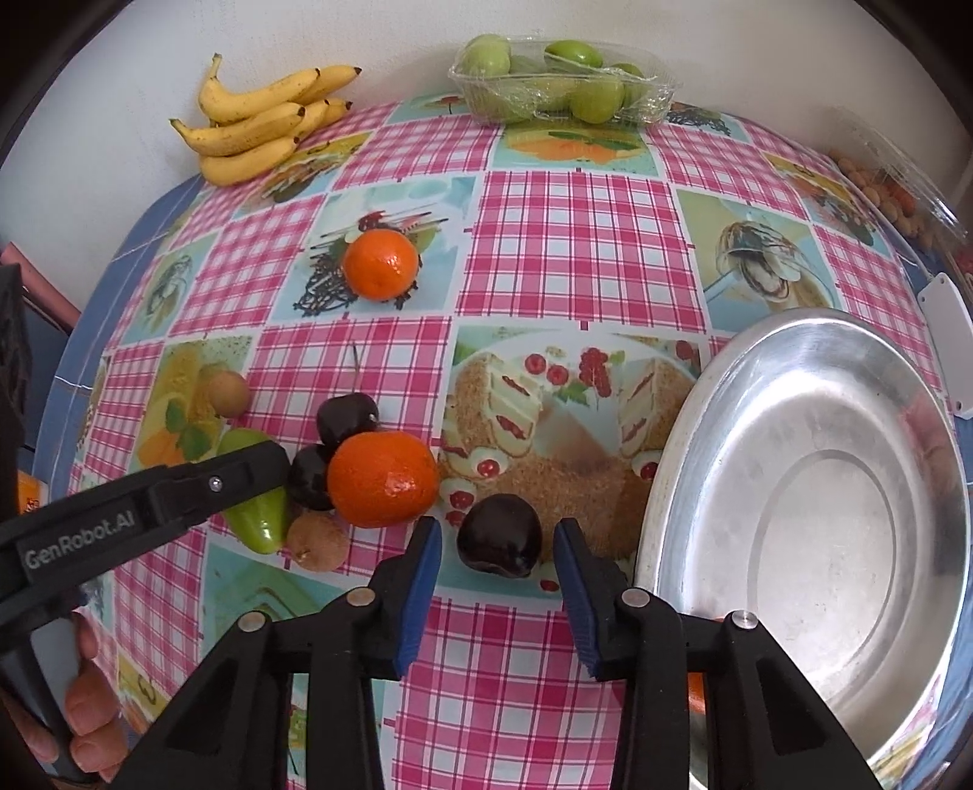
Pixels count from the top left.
### A hand sweeping in sideways from the right side of the frame would come level with which one first, the green mango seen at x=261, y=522 or the dark round fruit seen at x=498, y=538?
(1) the dark round fruit (2) the green mango
(1)

### To hold on to the green mango with a single half-width crop, which side should I cut away, left or right?
(1) right (2) left
(1)

